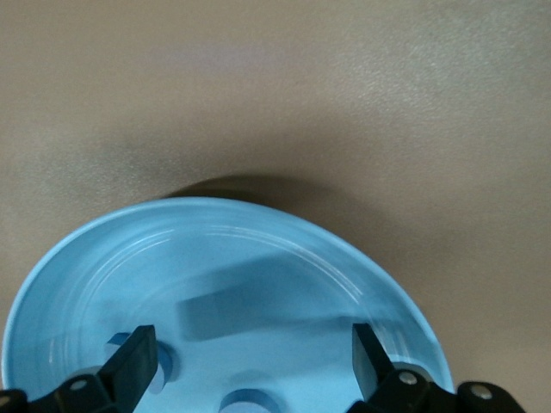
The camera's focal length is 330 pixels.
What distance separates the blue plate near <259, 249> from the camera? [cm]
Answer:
It's roughly 14.5 cm from the lens.
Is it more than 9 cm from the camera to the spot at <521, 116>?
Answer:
Yes
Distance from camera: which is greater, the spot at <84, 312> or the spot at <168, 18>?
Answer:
The spot at <84, 312> lies farther out.
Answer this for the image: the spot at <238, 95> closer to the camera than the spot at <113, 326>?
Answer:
Yes
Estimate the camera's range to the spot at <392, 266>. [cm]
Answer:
Maybe 14.6 cm.
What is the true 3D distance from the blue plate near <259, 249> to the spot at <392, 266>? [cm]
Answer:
Approximately 5.9 cm.
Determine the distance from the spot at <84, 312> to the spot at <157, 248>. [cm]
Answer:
It's about 5.2 cm.
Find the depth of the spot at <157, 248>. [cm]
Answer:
Maybe 15.0 cm.
